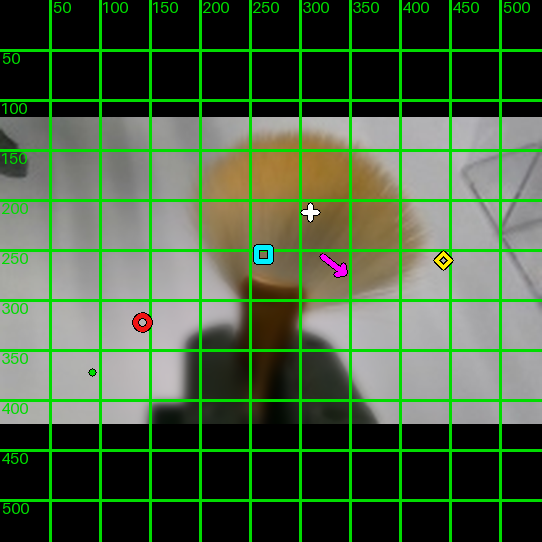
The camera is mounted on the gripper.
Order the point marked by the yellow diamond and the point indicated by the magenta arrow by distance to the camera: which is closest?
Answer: the point indicated by the magenta arrow
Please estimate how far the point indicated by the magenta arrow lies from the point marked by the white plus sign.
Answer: Around 10 millimeters, point to point.
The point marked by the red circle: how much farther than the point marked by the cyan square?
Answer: Just about 190 millimeters.
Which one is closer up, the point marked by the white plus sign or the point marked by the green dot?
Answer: The point marked by the white plus sign, by the look of it.
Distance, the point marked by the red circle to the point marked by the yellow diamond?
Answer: The distance is about 146 millimeters.
